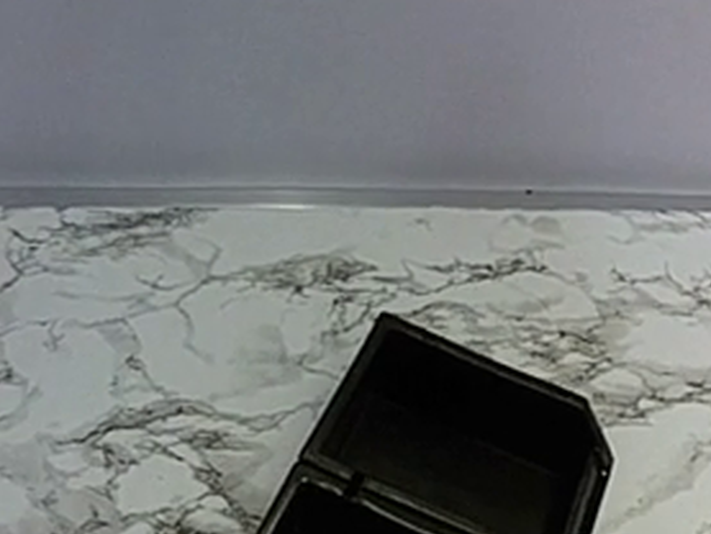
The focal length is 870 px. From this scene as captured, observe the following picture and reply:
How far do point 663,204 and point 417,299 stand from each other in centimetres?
28.2

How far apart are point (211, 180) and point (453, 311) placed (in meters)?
0.229

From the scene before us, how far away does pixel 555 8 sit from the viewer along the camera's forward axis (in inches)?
24.85

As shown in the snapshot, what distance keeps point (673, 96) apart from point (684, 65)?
0.034m

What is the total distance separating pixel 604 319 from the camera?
674mm

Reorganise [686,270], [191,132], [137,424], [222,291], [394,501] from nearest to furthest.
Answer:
[394,501]
[137,424]
[222,291]
[191,132]
[686,270]

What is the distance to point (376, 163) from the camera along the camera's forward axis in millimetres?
733

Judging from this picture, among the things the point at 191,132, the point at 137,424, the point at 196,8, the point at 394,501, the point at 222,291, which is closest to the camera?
the point at 394,501

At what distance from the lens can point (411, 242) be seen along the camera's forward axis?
27.62 inches

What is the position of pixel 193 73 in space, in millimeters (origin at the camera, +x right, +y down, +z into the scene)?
(-123, -145, 637)

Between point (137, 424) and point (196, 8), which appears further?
point (196, 8)

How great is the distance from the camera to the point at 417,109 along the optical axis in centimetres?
69.3

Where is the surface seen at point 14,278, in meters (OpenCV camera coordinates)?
(-0.256, 0.010, 0.617)

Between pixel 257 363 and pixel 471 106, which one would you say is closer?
pixel 257 363

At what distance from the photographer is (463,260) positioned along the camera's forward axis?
69.6 centimetres

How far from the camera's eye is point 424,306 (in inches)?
25.89

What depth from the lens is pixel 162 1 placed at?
1.920 feet

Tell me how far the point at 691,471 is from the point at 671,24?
35.3 centimetres

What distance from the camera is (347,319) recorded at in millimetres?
641

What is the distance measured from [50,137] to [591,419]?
18.16 inches

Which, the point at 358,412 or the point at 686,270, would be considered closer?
the point at 358,412

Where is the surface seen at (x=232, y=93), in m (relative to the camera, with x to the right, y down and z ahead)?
(-0.096, -0.133, 0.656)
